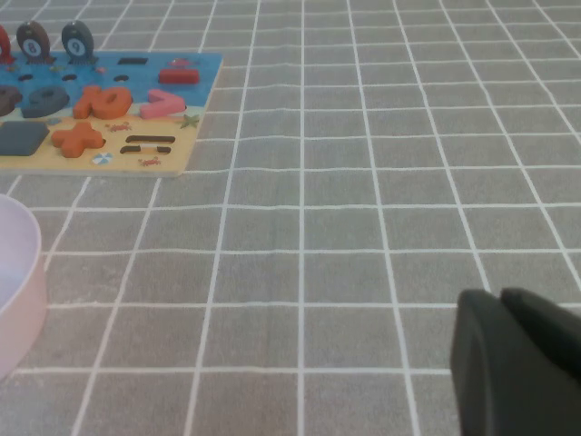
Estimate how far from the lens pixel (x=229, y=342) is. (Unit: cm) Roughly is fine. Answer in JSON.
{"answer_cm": 27}

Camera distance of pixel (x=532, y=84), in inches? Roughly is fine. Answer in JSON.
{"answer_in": 17}

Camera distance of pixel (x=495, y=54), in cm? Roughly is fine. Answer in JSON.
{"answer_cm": 48}

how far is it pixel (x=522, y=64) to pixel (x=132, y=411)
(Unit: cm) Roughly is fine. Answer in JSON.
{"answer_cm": 41}

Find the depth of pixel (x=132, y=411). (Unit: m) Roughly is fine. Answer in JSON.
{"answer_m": 0.24}

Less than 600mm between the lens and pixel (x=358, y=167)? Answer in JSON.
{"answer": true}

